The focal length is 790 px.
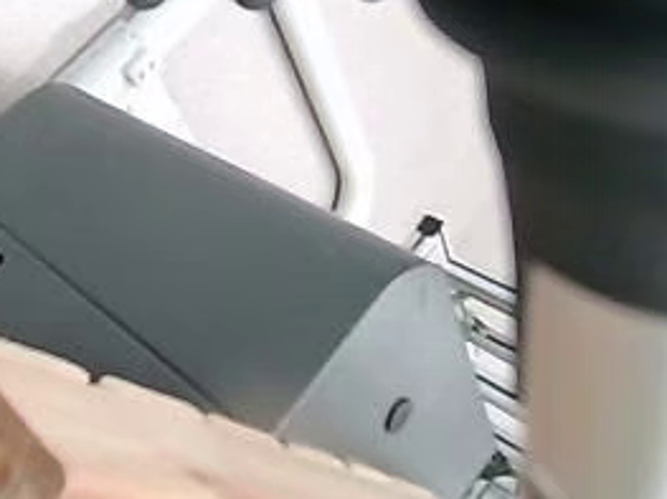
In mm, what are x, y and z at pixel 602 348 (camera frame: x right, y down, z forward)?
(22, 8, 69)

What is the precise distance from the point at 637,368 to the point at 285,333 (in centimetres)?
32.5

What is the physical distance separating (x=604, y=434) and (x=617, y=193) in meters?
0.024

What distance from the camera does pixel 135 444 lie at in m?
0.216

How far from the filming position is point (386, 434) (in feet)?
1.474

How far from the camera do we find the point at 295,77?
2.594 ft

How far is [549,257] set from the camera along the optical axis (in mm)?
70

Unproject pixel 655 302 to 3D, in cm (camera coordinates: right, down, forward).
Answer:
(2.4, 0.4, 6.4)

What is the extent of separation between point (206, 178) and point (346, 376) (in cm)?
15.0

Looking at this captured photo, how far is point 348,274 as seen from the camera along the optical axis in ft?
1.329

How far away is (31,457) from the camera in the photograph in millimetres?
172

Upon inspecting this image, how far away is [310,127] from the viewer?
32.83 inches

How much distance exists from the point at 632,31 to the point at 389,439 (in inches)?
16.42

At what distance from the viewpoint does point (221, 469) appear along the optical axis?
0.815 feet

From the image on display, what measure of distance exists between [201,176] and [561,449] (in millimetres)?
405

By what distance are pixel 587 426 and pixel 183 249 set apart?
0.372 meters

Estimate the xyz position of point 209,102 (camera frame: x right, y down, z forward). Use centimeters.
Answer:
(-11.5, -13.8, 72.4)

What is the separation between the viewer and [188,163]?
18.70 inches
